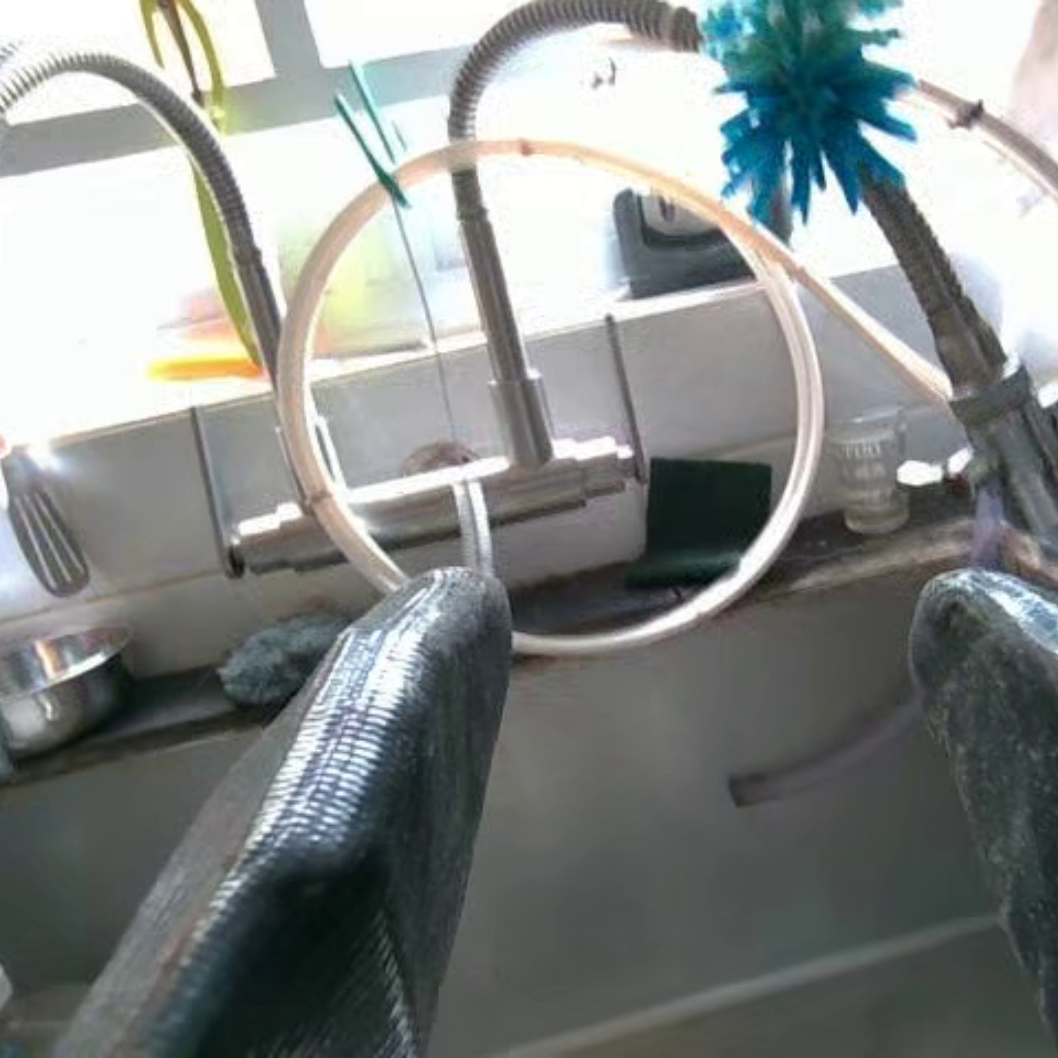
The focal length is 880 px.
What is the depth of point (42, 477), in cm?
41.4
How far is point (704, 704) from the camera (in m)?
0.422
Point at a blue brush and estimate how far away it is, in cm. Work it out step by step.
Position in the image: (794, 60)
Edge pixels: (738, 112), (900, 90)
Span in pixels = sqrt((900 - 738)^2 + (112 - 90)^2) = 163 px
Actual span ≈ 4.6 cm
Distance from the camera = focal length * actual span / span in pixels = 880 * 4.6 / 163 = 24.8 cm
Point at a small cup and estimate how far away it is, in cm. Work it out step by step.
Position in the image: (867, 441)
Edge pixels: (863, 416), (886, 533)
Span in pixels = sqrt((886 - 863)^2 + (533 - 416)^2) = 119 px
Actual span ≈ 6.1 cm
Distance from the camera = focal length * actual span / span in pixels = 880 * 6.1 / 119 = 45.1 cm
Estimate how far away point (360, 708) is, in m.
0.065
